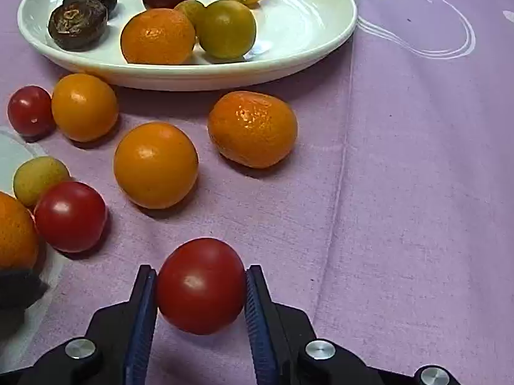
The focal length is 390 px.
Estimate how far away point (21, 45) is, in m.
0.27
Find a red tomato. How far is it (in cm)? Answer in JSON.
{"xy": [200, 285], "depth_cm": 10.8}
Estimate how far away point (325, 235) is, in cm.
16.4
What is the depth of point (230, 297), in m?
0.11
